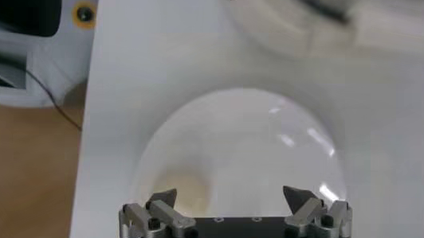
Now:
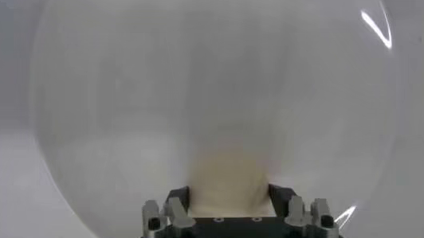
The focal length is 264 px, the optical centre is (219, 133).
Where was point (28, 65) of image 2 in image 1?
[130, 170]
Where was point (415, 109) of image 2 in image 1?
[363, 207]
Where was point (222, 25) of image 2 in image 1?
[238, 153]
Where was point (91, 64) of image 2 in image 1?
[164, 173]
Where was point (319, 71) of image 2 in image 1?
[295, 181]
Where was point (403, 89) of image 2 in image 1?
[354, 193]
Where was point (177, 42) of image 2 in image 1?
[211, 162]
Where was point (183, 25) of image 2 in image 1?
[216, 152]
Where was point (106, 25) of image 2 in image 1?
[174, 153]
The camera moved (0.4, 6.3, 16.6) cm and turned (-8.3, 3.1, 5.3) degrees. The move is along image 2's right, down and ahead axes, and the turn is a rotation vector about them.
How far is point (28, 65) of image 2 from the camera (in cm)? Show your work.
Match in image 1: (130, 170)
Lens distortion: small
With the camera's turn undone = (130, 170) rotated by (8.3, -3.1, -5.3) degrees = (117, 141)
Shift in x = 117 - 28 = 89 px
Pixels from centre = 117 - 219 = -102 px
Depth = (focal length × move right - pixels from centre × move ahead) / shift = (264 × 0.4 - (-102) × 16.6) / 89 = (105.6 - (-1693.2)) / 89 = 1798.8 / 89 = 20.2 cm
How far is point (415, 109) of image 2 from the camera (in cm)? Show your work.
Match in image 1: (363, 207)
Lens distortion: small
With the camera's turn undone = (363, 207) rotated by (8.3, -3.1, -5.3) degrees = (346, 154)
Shift in x = 346 - 415 = -69 px
Pixels from centre = 346 - 219 = 127 px
Depth = (focal length × move right - pixels from centre × move ahead) / shift = (264 × 0.4 - 127 × 16.6) / (-69) = (105.6 - 2108.2) / (-69) = -2002.6 / (-69) = 29.0 cm
